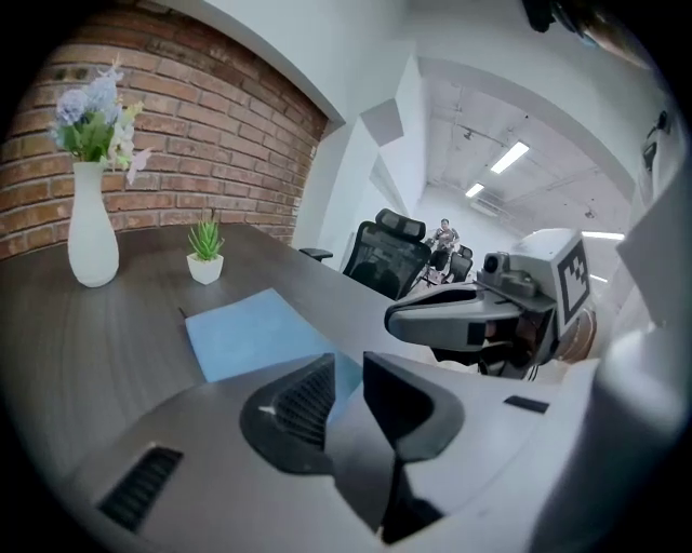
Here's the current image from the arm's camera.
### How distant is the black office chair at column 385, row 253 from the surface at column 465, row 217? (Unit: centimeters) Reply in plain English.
Taking depth into account, the surface at column 465, row 217 and the black office chair at column 385, row 253 are 500.7cm apart.

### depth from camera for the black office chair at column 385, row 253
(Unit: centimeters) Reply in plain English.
The black office chair at column 385, row 253 lies at roughly 110.3cm from the camera.

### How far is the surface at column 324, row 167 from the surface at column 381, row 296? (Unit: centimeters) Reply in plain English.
The distance from the surface at column 324, row 167 to the surface at column 381, row 296 is 81.3cm.

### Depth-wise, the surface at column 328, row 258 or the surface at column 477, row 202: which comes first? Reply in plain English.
Of the surface at column 477, row 202 and the surface at column 328, row 258, the one nearer the lens is the surface at column 328, row 258.

